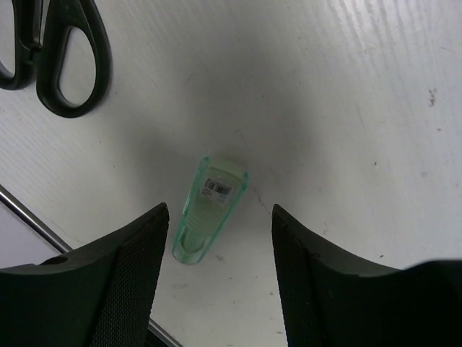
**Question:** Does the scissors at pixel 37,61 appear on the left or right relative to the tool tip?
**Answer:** Left.

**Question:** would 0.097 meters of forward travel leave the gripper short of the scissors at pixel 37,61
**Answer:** No.

